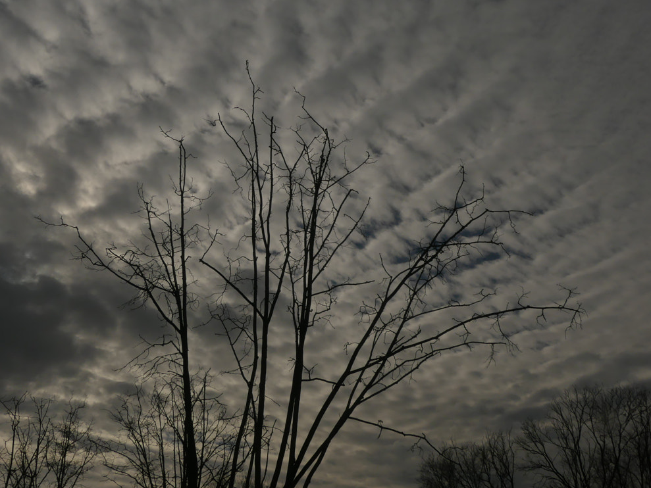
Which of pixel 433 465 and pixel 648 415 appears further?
pixel 433 465

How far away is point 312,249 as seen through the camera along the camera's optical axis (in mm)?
2236

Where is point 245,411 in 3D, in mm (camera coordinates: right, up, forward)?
(-355, -748, 2137)

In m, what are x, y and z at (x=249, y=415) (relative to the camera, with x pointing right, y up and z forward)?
(-0.37, -0.85, 2.37)

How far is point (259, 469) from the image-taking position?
2.00 metres

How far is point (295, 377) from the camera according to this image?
1949 millimetres

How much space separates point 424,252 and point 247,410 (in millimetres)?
1070

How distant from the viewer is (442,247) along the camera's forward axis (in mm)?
2186

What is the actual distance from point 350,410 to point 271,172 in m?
1.28

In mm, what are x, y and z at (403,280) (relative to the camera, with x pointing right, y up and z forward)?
(359, -168, 2204)

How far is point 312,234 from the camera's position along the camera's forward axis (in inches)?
89.0

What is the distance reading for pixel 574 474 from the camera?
27.8 metres

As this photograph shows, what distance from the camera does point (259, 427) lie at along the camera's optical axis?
1964 millimetres

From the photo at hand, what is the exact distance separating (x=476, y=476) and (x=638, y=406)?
42.4 feet

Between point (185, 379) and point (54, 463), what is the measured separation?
15.5m

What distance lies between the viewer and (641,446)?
87.3ft

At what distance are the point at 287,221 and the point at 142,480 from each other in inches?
233

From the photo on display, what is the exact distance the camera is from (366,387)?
6.49 ft

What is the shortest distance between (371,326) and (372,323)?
18 millimetres
